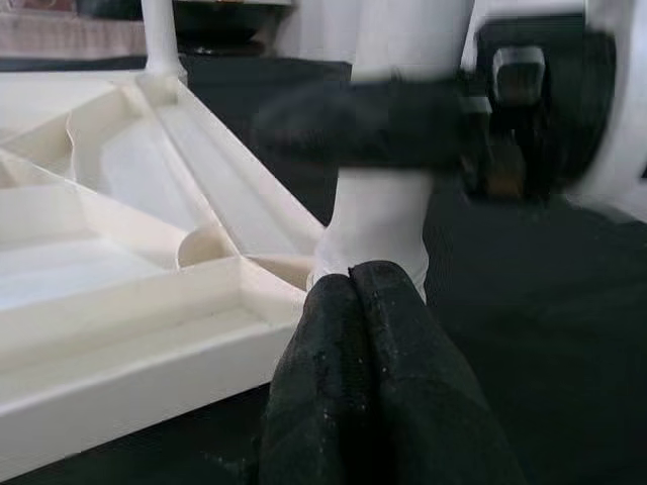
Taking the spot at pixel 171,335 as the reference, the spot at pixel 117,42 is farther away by 0.917 meters.
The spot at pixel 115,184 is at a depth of 0.286 meters.
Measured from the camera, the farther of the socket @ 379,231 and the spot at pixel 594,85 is the socket @ 379,231.
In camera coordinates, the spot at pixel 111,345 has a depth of 0.180 meters.
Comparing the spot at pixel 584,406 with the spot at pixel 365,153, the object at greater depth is the spot at pixel 584,406.
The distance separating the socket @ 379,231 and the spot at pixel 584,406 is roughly 0.129 meters.
